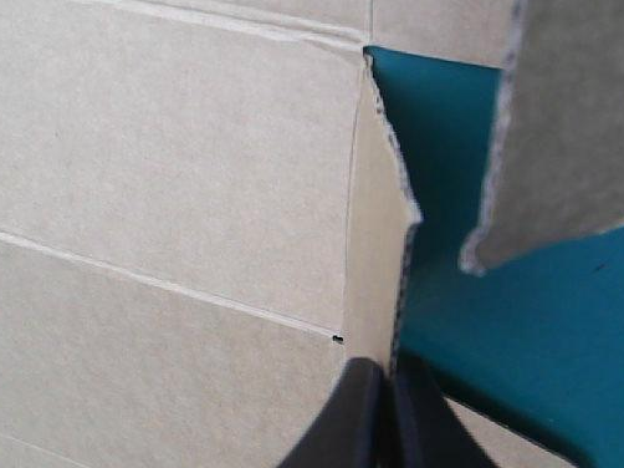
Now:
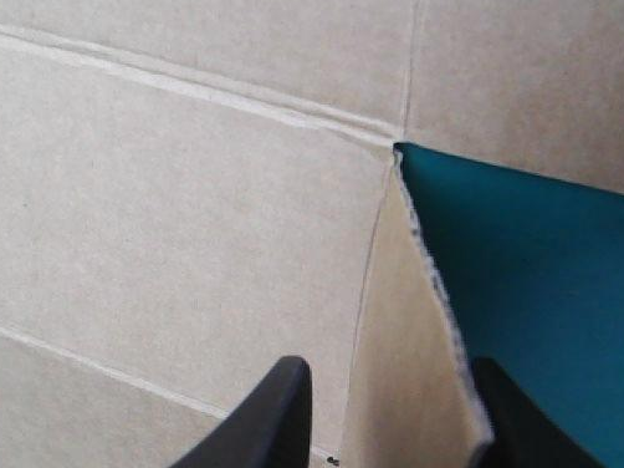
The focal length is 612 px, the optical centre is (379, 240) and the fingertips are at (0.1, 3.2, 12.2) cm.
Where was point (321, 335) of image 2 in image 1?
[318, 228]
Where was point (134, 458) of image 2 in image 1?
[165, 366]
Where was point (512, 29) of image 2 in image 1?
out of view
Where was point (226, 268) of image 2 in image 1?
[232, 175]
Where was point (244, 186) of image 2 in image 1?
[239, 99]
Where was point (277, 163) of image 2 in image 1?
[266, 76]
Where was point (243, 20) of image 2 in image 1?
out of view
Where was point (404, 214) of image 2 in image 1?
[372, 100]
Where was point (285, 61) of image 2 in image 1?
out of view
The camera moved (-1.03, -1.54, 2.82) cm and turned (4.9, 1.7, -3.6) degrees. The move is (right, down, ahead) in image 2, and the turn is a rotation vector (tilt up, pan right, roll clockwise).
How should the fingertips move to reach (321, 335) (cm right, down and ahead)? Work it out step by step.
Same point in image 1: (318, 228)
Lens distortion: small
Without the rotation = (318, 228) rotated by (-4.9, -1.7, 3.6) degrees = (299, 276)
Shift in y = 276 - 335 = -59 px
Pixels from centre = 276 - 240 = 36 px
Depth = (focal length * move down - pixels from centre * move ahead) / shift = (612 * (-1.54) - 36 * 2.82) / (-59) = (-942.48 - 101.52) / (-59) = -1044 / (-59) = 17.7 cm
Right of the camera = (x - centre x) * depth / focal length = (321 - 379) * 17.7 / 612 = -1.7 cm
Down from the camera = (y - centre y) * depth / focal length = (335 - 240) * 17.7 / 612 = 2.7 cm
Offset = (right, down, depth) - fingertips = (-1.7, 2.7, 17.7) - (0.1, 3.2, 12.2) = (-1.8, -0.5, 5.5) cm
Would the fingertips close on that exact spot? no
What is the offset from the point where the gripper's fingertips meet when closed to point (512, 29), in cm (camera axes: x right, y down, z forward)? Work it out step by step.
Same point in image 1: out of view, so can't triangulate
Depth by eye ~ 12.1 cm
Right of the camera = (x - centre x) * depth / focal length = (512 - 379) * 12.1 / 612 = 2.6 cm
Down from the camera = (y - centre y) * depth / focal length = (29 - 240) * 12.1 / 612 = -4.2 cm
Offset = (right, down, depth) - fingertips = (2.6, -4.2, 12.1) - (0.1, 3.2, 12.2) = (2.5, -7.4, -0.1) cm
Would the fingertips close on that exact spot? no
